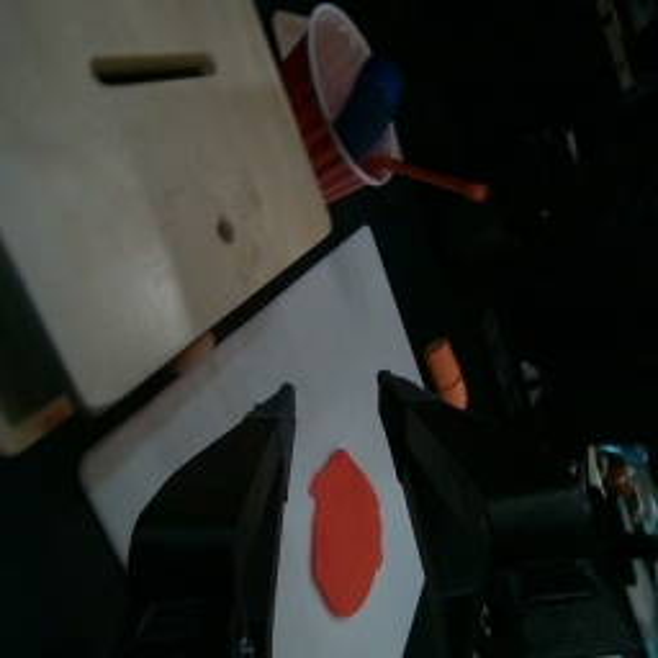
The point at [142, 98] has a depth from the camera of 121 millimeters.
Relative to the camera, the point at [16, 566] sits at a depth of 146 millimeters.
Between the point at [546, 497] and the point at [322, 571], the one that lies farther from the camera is the point at [322, 571].
